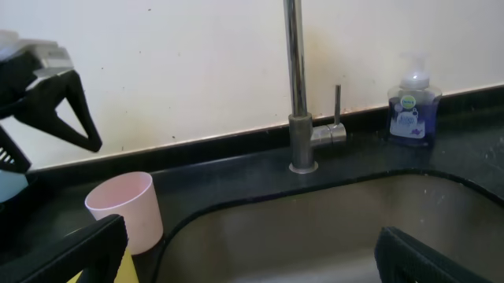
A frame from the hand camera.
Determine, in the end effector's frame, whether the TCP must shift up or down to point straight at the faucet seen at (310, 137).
It's down.

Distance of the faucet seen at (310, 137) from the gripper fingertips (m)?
It's 0.348m.

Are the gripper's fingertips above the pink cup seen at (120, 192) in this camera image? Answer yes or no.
No.

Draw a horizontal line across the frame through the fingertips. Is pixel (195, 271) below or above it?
In the frame, pixel (195, 271) is below the fingertips.

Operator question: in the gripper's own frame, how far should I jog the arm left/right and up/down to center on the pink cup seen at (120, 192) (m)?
You'd move 0.177m left and 0.141m down.

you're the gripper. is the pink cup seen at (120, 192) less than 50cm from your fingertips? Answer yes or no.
Yes.

